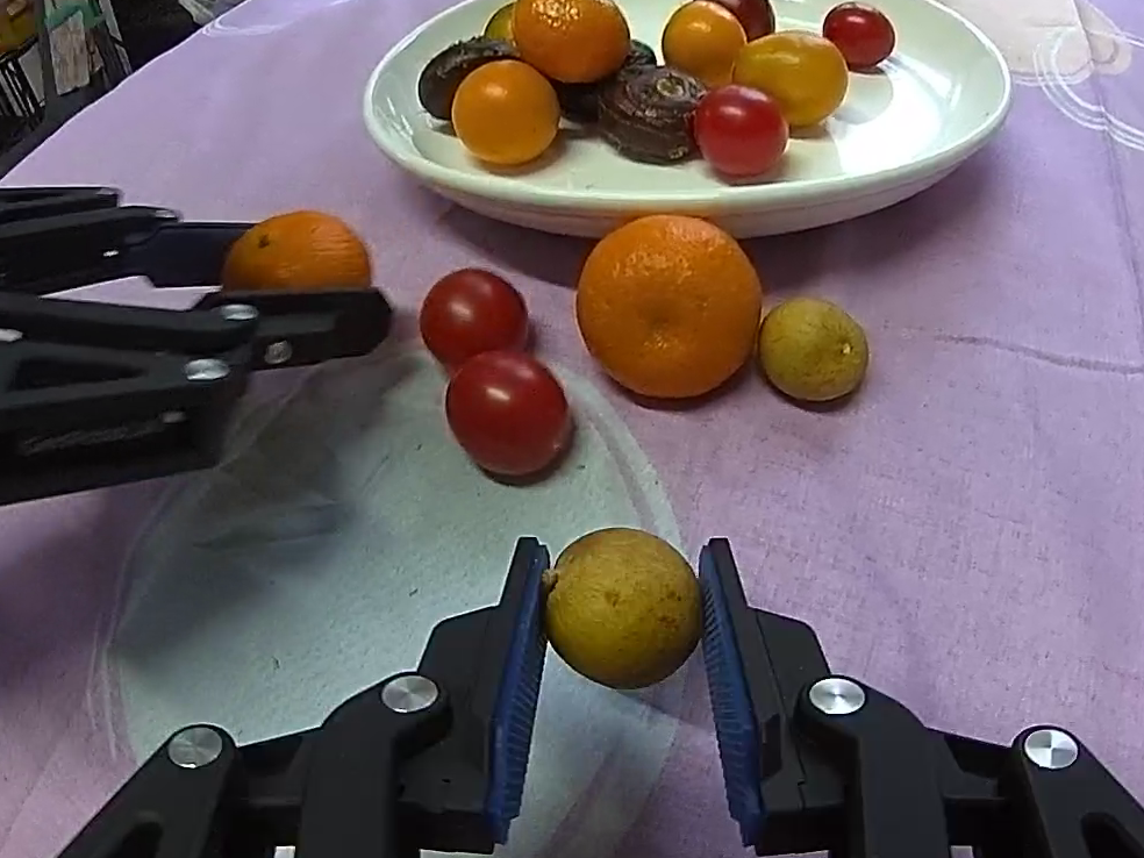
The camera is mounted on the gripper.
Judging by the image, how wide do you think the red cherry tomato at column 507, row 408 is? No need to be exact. approximately 3 cm
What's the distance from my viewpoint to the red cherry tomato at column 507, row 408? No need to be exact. approximately 16 cm
